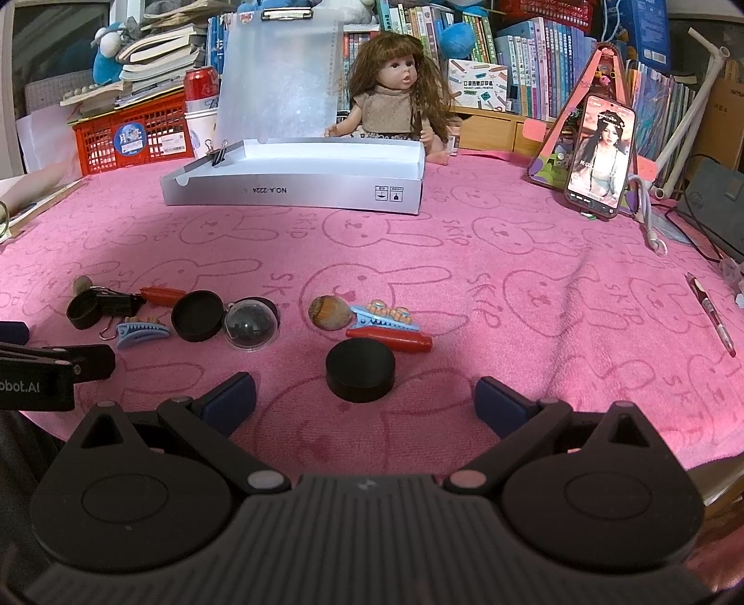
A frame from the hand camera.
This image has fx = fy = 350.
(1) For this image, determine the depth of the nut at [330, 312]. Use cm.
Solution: 18.6cm
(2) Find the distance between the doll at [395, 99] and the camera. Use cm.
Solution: 50.7cm
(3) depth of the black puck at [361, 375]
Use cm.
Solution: 15.4cm
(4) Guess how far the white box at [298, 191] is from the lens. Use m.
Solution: 0.329m
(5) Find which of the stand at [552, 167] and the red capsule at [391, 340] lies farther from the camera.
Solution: The stand
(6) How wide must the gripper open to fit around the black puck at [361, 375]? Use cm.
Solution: 3.2cm
